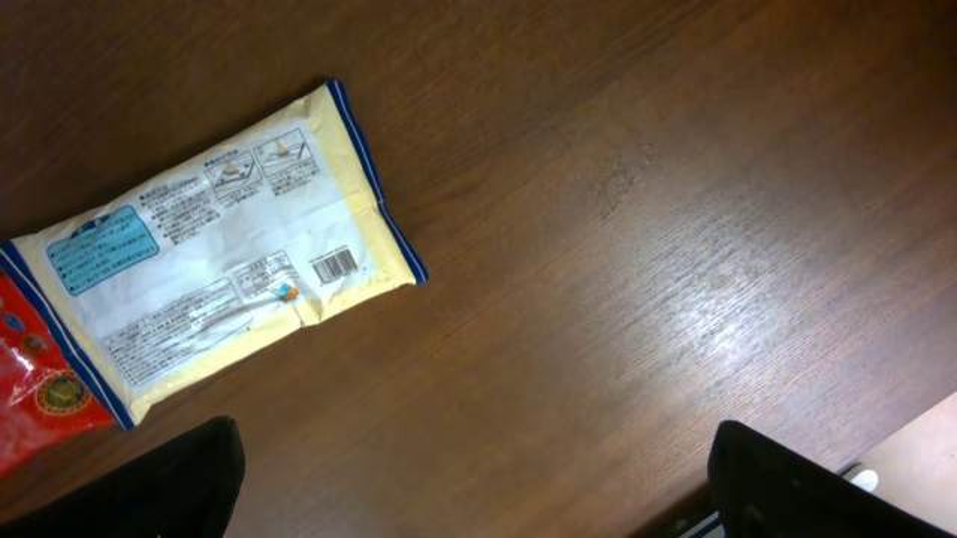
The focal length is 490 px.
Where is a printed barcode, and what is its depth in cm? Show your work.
Pixel: (334, 266)
Endpoints: (318, 274), (352, 257)
Span in the image = sqrt((352 - 318)**2 + (274 - 257)**2) = 38 px
True span ~ 2.4 cm
Depth = focal length * true span / span in the image = 490 * 2.4 / 38 = 30.9 cm
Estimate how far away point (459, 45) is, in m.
0.31
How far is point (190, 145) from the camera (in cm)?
31.2
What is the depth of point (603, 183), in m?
0.34
